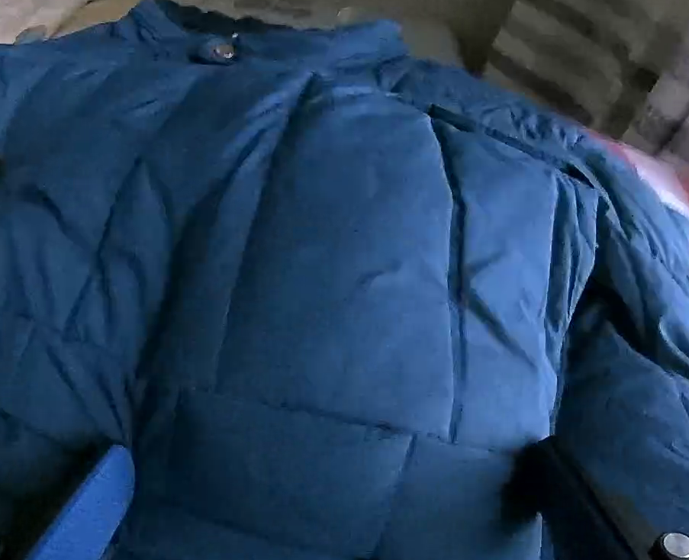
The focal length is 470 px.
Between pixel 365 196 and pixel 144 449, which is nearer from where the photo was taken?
pixel 144 449

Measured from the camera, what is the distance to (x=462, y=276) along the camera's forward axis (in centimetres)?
10.9

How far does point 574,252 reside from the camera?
0.128m

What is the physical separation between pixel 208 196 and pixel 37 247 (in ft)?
0.163

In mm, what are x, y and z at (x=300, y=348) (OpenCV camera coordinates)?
(-9, 14, 96)

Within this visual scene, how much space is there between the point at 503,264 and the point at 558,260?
23 millimetres

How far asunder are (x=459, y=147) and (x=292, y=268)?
67 millimetres

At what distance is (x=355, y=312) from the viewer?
101 millimetres

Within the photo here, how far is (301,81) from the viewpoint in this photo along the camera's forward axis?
6.05 inches

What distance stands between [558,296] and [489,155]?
4.8cm

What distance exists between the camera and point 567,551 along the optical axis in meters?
0.076

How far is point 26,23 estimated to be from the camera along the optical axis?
612 millimetres

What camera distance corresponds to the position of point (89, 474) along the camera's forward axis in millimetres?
76

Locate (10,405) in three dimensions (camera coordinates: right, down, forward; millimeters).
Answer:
(-79, 28, 88)

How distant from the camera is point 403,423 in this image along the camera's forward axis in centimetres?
9.4

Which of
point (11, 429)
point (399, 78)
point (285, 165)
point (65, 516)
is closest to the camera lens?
point (65, 516)

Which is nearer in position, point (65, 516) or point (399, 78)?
point (65, 516)

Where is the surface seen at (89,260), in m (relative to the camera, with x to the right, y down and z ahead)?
(-0.066, -0.006, 0.110)

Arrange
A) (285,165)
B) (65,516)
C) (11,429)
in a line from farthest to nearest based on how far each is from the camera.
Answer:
(285,165)
(11,429)
(65,516)

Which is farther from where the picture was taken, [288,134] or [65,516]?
[288,134]

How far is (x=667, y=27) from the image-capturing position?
0.357m

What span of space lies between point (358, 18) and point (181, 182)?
75.6 cm

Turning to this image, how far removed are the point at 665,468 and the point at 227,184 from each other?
13.9 centimetres
